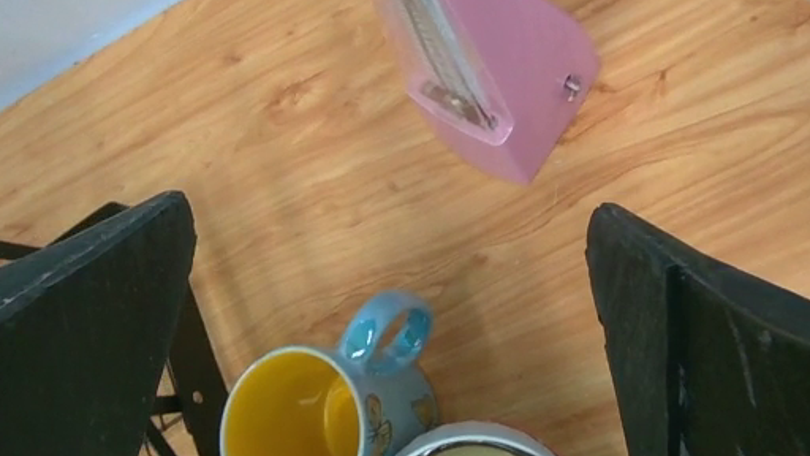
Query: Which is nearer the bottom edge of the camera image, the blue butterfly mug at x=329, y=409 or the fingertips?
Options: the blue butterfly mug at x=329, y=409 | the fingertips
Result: the blue butterfly mug at x=329, y=409
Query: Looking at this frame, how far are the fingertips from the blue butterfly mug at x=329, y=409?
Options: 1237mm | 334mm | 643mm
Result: 334mm
